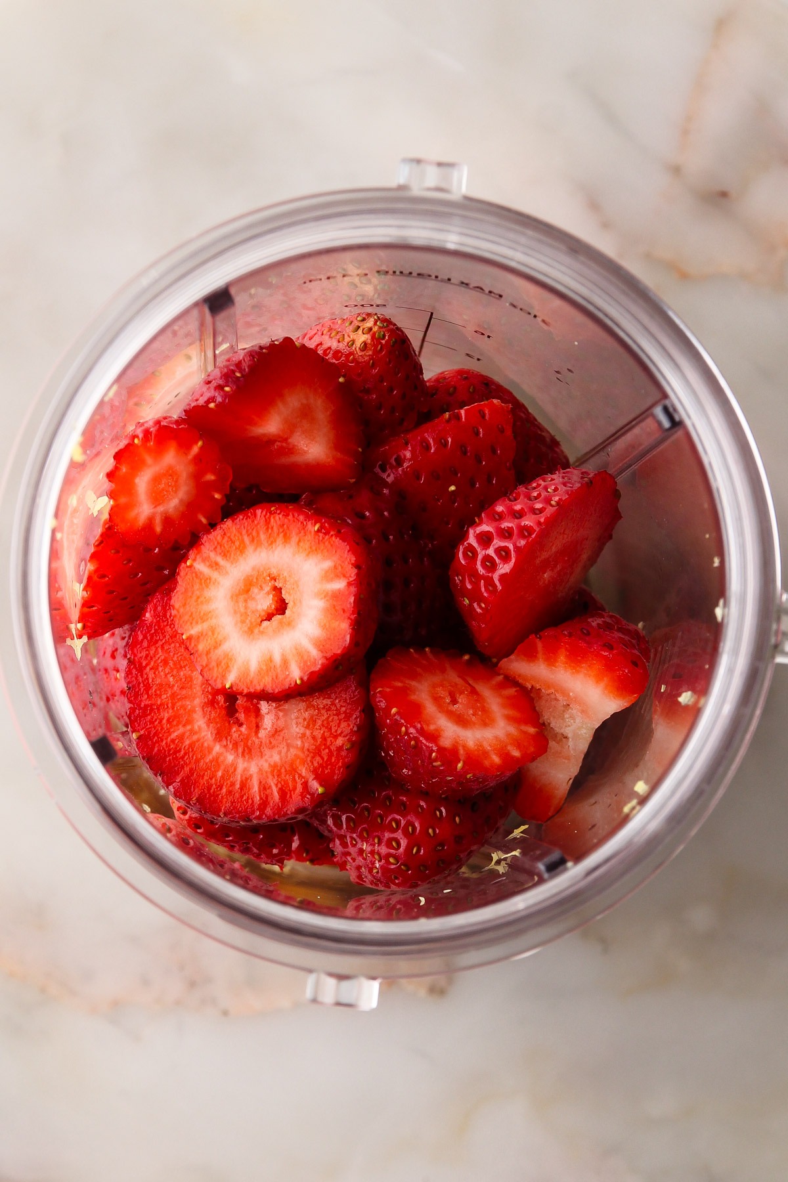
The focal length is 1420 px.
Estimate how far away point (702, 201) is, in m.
0.238
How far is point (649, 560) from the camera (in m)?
0.221
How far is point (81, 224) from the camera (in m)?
0.240
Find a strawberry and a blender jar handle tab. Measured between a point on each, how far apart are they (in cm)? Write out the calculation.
Strawberry: pixel (235, 732), depth: about 19.8 cm
Blender jar handle tab: pixel (343, 991), depth: about 20.1 cm
Difference in the image plane: about 4.0 cm
Depth difference = 20.1 - 19.8 = 0.3 cm
Distance = sqrt(difference in the image plane^2 + depth difference^2) = sqrt(4.0^2 + 0.3^2) = 4.0 cm
